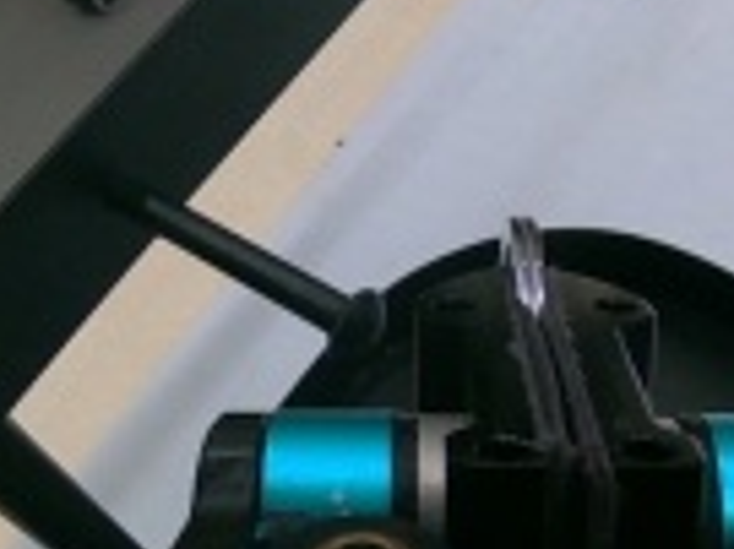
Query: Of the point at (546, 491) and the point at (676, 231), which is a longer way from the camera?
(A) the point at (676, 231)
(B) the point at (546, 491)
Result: (A)
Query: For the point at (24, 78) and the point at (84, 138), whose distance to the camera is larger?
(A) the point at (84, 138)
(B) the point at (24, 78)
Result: (B)
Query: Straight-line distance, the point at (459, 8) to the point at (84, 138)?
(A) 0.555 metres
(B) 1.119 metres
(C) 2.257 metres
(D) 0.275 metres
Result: (D)
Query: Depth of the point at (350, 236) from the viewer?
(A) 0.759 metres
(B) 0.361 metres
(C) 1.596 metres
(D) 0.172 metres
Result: (B)
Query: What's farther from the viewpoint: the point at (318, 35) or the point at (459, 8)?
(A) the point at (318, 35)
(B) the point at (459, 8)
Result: (B)
